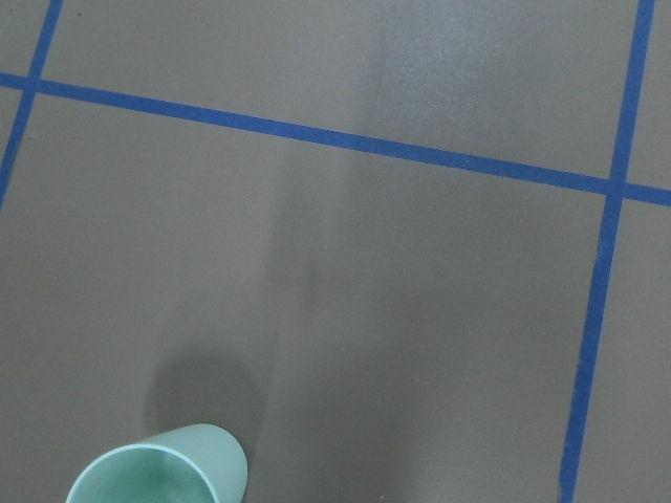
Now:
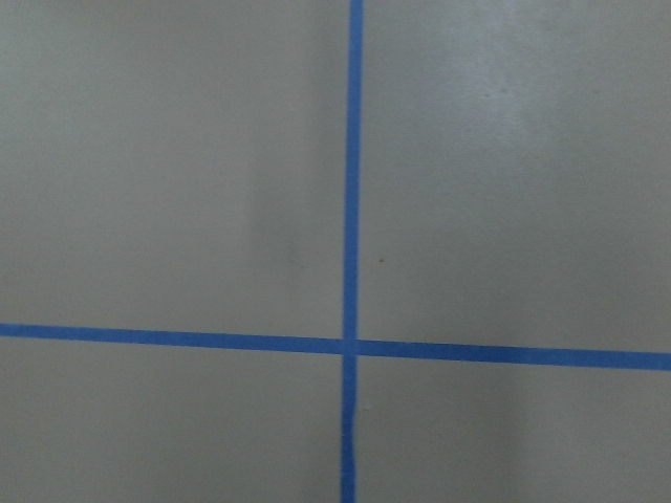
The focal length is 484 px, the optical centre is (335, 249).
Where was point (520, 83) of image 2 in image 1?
out of view
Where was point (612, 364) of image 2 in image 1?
[188, 113]
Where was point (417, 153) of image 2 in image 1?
out of view
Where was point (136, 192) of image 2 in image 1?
out of view
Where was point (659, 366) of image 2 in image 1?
[223, 120]
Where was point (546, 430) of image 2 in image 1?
[122, 159]
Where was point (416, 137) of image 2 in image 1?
out of view
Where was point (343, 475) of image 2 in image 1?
out of view
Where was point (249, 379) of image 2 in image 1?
out of view
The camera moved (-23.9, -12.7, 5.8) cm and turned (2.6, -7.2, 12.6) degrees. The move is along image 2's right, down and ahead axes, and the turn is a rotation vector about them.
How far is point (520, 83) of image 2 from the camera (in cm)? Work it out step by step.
Same point in image 1: out of view, so can't triangulate
Estimated depth ≈ 31.9 cm
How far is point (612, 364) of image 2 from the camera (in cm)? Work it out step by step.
Same point in image 1: (188, 113)
Lens distortion: small
With the camera's turn undone = (188, 113) rotated by (-2.6, 7.2, -12.6) degrees = (231, 167)
Disparity in x = 231 - 612 = -381 px
Pixels from centre = 231 - 335 = -104 px
Depth = (focal length · move right - pixels from centre · move ahead) / disparity = (484 · (-23.9) - (-104) · 5.8) / (-381) = (-11567.6 - (-603.2)) / (-381) = -10964.4 / (-381) = 28.8 cm
